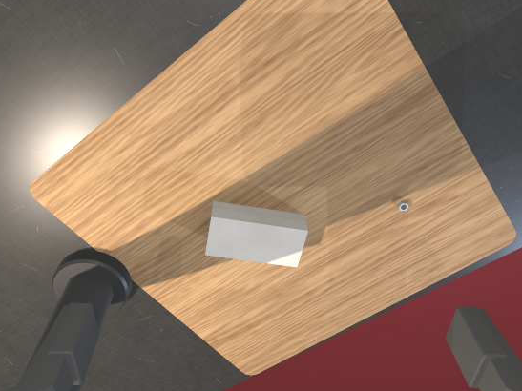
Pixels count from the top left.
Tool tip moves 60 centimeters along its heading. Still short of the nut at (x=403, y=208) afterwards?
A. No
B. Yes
A
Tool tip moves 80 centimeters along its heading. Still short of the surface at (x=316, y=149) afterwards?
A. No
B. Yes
A
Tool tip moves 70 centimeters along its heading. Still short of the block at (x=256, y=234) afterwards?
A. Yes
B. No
B
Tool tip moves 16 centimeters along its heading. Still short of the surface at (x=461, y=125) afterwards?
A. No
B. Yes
B
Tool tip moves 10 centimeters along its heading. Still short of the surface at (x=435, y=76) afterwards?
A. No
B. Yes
B
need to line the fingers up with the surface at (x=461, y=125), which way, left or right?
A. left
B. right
B
